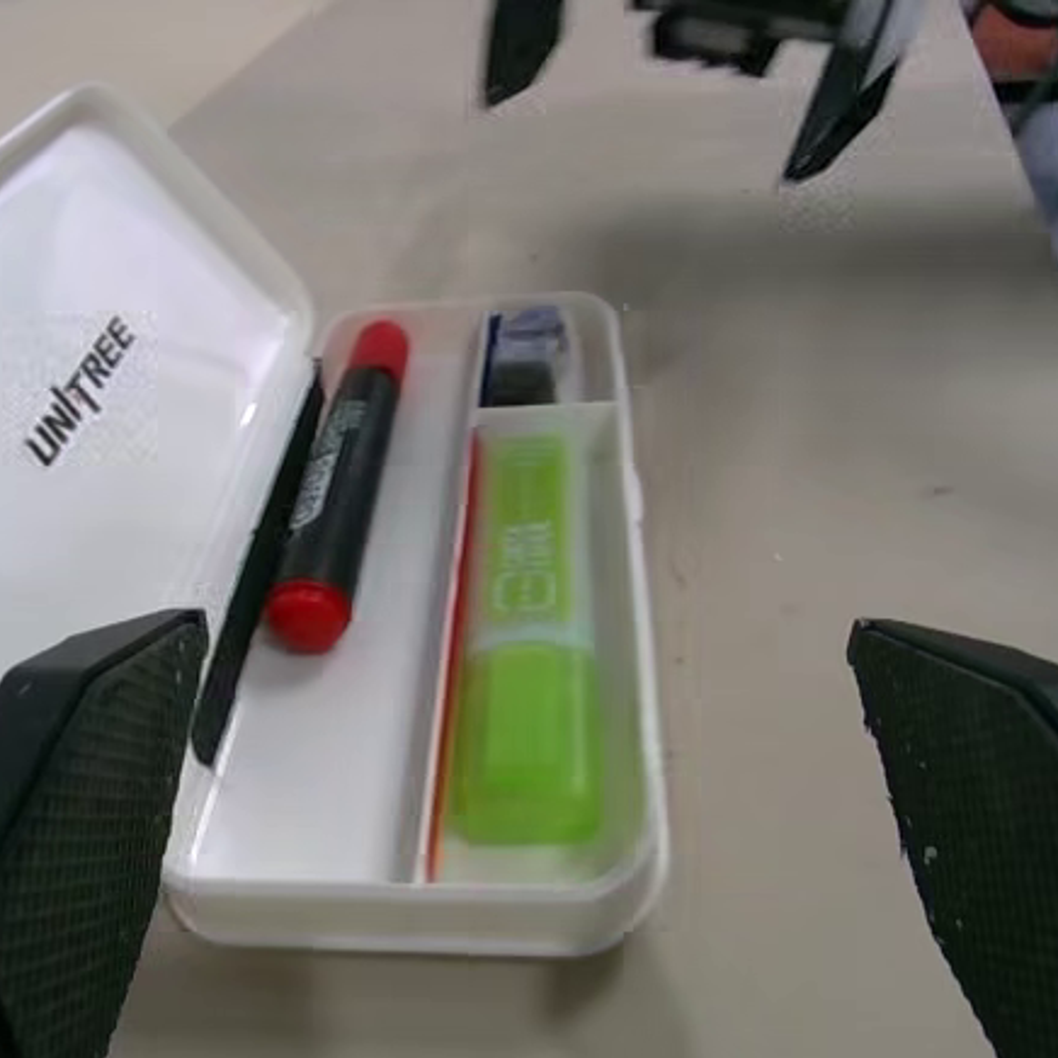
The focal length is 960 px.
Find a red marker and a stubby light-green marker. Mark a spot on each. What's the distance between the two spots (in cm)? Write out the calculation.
Red marker: pixel (336, 486), depth ≈ 22.6 cm
Stubby light-green marker: pixel (530, 644), depth ≈ 18.4 cm
Difference across the image ≈ 5.5 cm
Depth difference = 22.6 - 18.4 = 4.2 cm
Total distance = √(difference across the image² + depth difference²) = √(5.5² + 4.2²) = 6.9 cm
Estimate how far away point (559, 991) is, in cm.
15.0
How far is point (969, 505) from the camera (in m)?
0.224
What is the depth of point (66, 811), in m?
0.069
